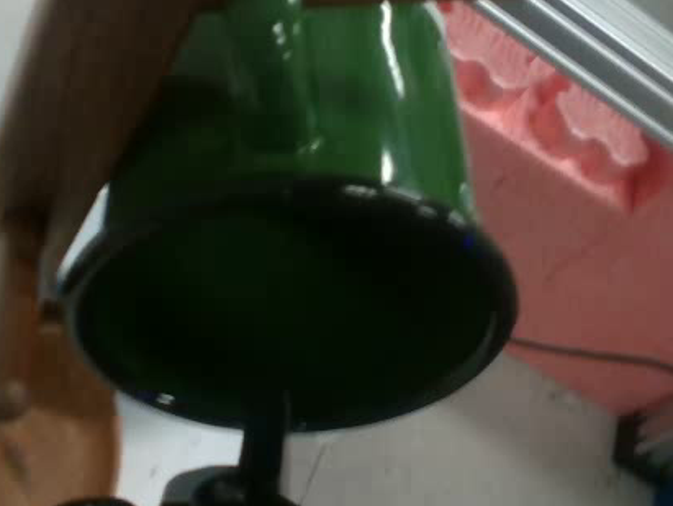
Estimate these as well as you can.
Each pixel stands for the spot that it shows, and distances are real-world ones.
The straight-line distance between the point at (239, 372) and the point at (92, 359) is 40 mm.
The front-to-back separation from the point at (180, 179) back to the point at (629, 285) is 916 mm.
Of the two, the point at (611, 431) and the point at (431, 31), the farther is the point at (611, 431).
Checking the point at (92, 359) against the point at (577, 375), the one with less depth is the point at (92, 359).
Looking through the camera, the point at (239, 372) is about 236 mm away.
